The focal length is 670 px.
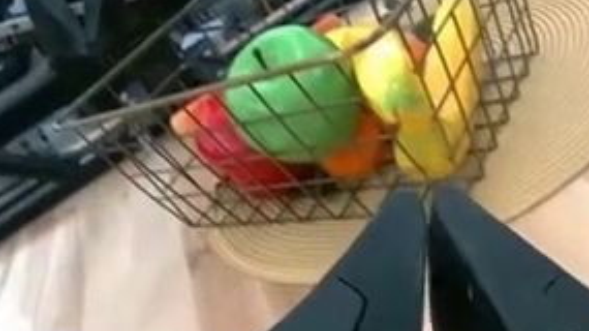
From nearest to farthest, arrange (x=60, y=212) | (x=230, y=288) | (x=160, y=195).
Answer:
1. (x=230, y=288)
2. (x=160, y=195)
3. (x=60, y=212)

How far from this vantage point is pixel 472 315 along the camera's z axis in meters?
0.077

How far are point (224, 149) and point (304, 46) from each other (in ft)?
0.319

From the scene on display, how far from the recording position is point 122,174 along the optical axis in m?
0.692

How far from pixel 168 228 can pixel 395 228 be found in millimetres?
466

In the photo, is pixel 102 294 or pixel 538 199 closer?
pixel 538 199

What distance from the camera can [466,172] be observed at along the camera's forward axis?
0.376 metres

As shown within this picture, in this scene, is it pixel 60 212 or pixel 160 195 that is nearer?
pixel 160 195

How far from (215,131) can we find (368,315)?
39.1 cm

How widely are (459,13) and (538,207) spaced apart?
16.7 cm

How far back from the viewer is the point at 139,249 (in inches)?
21.36

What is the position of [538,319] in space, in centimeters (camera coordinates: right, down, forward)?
(2.4, 1.5, 6.4)

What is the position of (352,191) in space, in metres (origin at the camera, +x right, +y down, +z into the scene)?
(0.038, 0.016, 0.430)

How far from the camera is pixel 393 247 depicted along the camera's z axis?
0.084 m

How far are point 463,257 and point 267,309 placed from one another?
0.314m

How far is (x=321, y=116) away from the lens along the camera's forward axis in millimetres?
388

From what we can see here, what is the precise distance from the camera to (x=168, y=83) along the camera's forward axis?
656 mm

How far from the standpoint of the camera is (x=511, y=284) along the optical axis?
0.072m

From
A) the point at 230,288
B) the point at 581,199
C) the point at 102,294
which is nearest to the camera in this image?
the point at 581,199

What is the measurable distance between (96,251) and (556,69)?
0.399 m

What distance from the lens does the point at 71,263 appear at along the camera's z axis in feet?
1.942

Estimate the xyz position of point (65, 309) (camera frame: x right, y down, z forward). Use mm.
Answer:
(-169, 106, 529)
